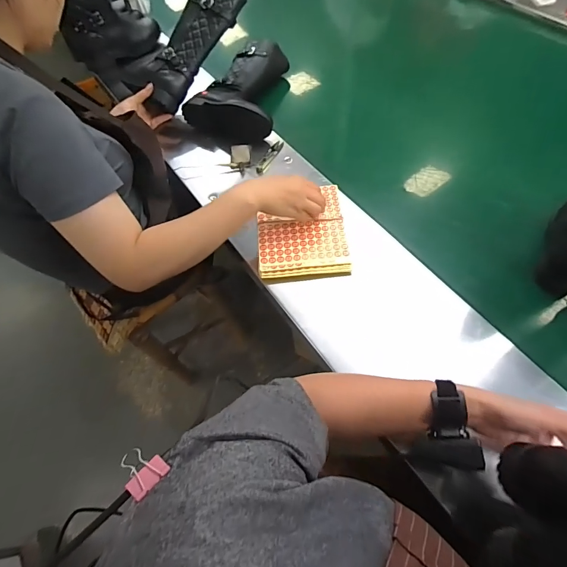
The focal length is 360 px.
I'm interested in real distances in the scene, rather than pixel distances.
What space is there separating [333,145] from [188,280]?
1.598 m

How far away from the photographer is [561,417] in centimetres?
38.3

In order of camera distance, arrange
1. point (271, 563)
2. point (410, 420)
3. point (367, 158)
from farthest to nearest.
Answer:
point (367, 158)
point (410, 420)
point (271, 563)

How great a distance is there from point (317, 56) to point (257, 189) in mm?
2273

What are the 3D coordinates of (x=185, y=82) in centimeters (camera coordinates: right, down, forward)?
(-22.1, -45.3, 81.7)

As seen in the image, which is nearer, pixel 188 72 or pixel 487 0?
pixel 188 72

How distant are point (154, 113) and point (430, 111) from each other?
117.1 cm

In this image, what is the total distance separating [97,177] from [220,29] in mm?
509

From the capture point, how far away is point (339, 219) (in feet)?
2.146

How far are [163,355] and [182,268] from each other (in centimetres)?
63.9

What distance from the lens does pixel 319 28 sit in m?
2.235

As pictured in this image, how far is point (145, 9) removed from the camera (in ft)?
3.575

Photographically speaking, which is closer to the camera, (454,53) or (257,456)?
(257,456)

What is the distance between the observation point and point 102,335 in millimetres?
925

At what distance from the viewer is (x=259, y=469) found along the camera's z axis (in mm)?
247

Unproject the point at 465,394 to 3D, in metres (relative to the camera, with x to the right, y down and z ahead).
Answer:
(0.208, 0.127, 0.413)

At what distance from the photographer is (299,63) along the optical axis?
8.161ft

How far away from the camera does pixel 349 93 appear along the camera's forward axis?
1.800 metres

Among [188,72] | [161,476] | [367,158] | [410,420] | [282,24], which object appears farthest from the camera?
[282,24]

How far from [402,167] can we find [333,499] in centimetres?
169.0

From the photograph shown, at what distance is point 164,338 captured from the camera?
4.480 ft

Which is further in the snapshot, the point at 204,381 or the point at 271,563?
the point at 204,381

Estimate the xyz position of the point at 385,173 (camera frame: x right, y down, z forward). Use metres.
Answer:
(0.503, -0.541, 1.784)
